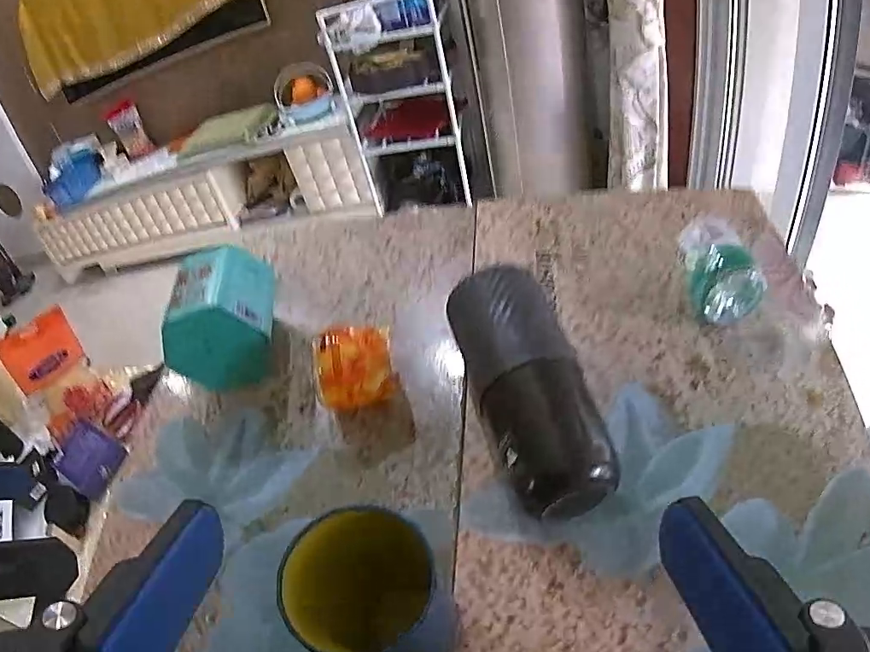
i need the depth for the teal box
About 40.1 centimetres from the camera.
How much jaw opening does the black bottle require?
I'd put it at 7.0 centimetres.
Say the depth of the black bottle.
The depth is 30.2 centimetres.
